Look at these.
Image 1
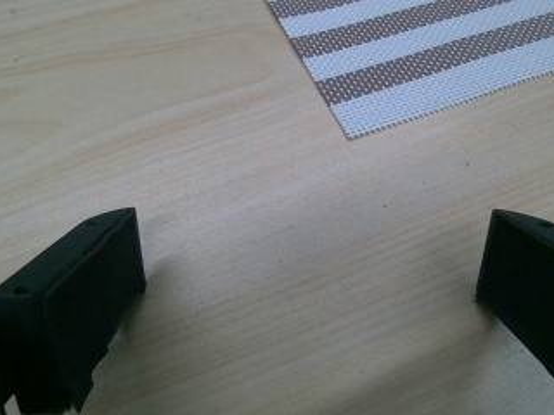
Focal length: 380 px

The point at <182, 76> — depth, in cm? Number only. 13.3
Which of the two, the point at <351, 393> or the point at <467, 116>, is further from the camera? point at <467, 116>
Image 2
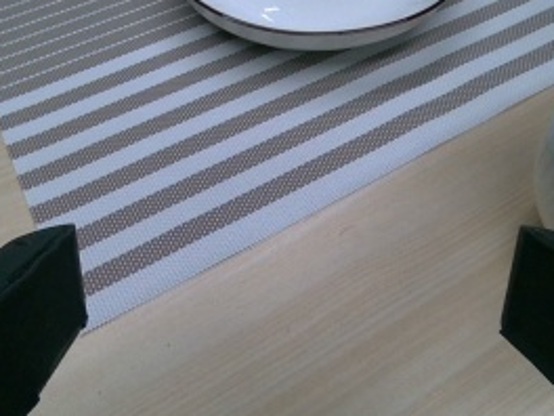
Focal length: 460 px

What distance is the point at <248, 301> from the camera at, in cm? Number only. 18.9
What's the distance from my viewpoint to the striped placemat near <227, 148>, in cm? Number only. 23.3
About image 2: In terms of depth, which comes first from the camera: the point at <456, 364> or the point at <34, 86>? point at <456, 364>
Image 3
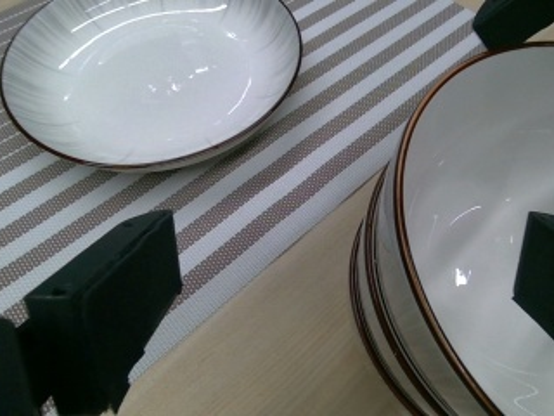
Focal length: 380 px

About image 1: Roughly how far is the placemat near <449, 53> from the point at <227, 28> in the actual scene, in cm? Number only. 8.3
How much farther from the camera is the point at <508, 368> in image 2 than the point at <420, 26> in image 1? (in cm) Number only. 3.4
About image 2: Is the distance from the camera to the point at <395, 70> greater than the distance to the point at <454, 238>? yes
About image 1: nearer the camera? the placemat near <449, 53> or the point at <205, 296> point at <205, 296>
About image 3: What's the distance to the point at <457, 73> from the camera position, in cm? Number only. 9.5
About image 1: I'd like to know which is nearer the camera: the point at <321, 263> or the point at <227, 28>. point at <321, 263>
